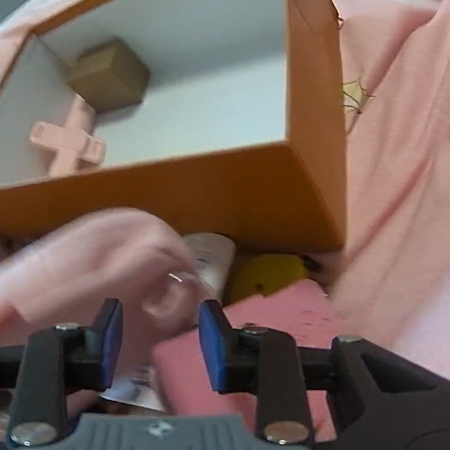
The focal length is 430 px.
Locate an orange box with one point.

(202,188)

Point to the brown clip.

brown clip not visible

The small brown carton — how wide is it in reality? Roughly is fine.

0.07 meters

